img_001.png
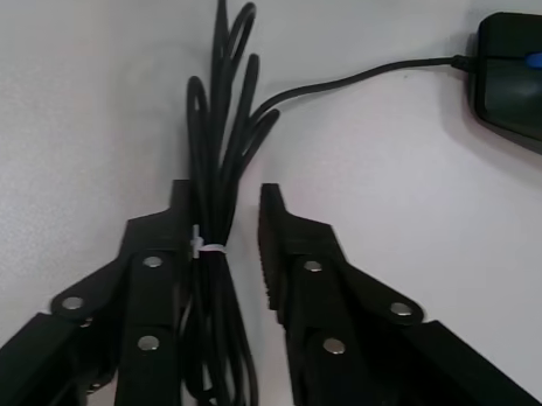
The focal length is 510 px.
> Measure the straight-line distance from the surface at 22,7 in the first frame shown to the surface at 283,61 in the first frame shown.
10.1 cm
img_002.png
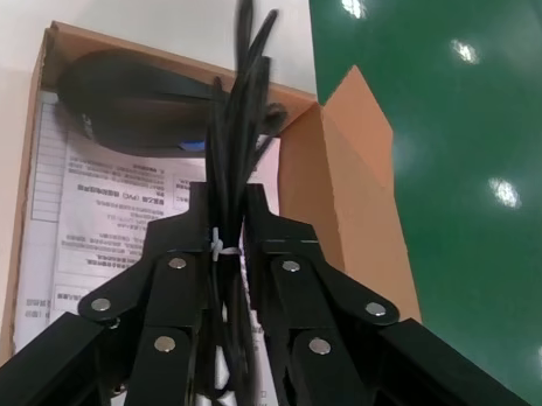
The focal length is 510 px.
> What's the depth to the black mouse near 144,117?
25.1 cm
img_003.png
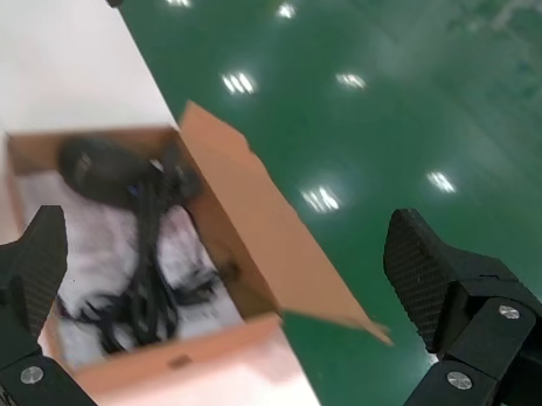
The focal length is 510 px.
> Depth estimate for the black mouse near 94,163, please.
44.9 cm
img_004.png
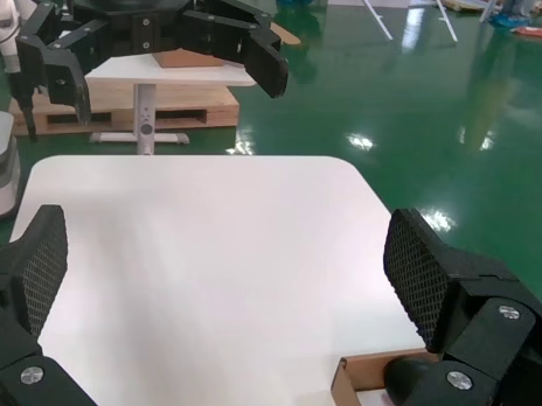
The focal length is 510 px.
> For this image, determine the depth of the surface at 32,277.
11.3 cm
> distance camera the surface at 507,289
11.9 cm
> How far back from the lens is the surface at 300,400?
53.0 cm
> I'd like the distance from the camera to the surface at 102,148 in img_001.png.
17.5 cm
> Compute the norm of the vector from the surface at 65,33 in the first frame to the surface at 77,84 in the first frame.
2.1 cm
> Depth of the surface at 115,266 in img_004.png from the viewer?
66.3 cm
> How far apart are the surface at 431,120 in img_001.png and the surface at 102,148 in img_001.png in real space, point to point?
12.9 cm
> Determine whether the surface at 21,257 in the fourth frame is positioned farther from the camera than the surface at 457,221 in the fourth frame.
No
